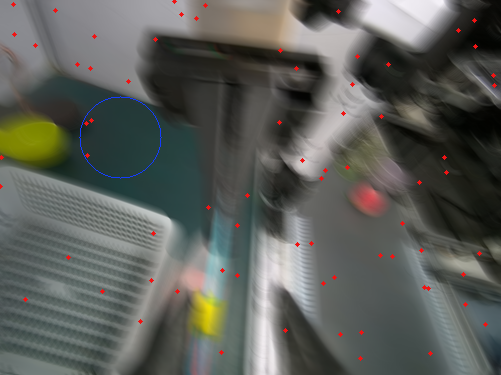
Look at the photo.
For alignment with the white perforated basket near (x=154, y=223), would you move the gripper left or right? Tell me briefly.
Left for the white perforated basket near (x=154, y=223).
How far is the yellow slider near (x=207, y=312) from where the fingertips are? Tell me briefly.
Estimated at 0.6 inches.
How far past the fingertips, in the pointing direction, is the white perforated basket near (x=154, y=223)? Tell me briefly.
9.7 inches from the fingertips.
